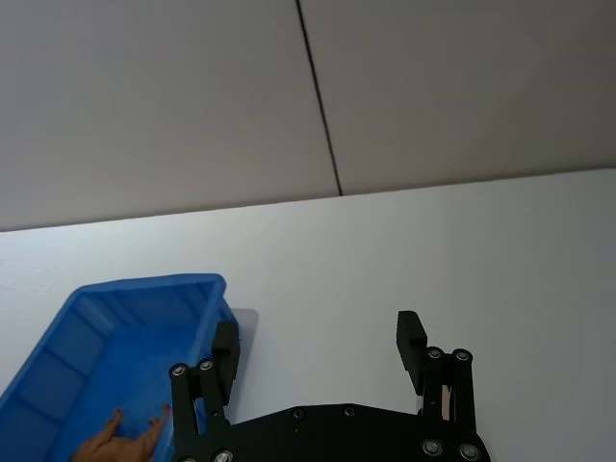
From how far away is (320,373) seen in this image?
1.133 feet

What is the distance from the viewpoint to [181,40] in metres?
0.425

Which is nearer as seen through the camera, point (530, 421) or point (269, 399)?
point (530, 421)

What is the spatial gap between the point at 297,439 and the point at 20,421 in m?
0.350

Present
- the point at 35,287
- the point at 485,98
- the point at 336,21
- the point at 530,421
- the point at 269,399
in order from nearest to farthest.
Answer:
the point at 530,421 < the point at 269,399 < the point at 336,21 < the point at 485,98 < the point at 35,287

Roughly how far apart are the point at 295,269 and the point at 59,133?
0.398 meters

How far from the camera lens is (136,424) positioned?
34.8cm

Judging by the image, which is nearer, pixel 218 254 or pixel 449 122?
pixel 449 122

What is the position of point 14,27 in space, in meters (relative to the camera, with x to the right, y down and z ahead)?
(-0.341, -0.240, 0.442)

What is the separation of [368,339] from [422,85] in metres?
0.281

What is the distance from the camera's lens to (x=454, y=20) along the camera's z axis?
372 mm

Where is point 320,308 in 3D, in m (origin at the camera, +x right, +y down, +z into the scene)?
(0.015, 0.081, 0.401)

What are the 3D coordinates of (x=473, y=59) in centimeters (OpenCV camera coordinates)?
(17.5, -18.0, 39.3)

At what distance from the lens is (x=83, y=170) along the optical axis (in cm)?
58.1

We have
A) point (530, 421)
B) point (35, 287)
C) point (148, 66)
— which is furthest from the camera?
point (35, 287)

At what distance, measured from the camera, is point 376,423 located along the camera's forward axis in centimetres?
10.7

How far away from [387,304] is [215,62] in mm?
333

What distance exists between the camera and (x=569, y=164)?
455 millimetres

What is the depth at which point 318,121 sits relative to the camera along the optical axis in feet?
1.536

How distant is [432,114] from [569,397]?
1.018 feet

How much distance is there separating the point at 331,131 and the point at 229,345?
36.8cm

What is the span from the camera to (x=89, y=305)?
0.409m

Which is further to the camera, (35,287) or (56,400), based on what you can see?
(35,287)
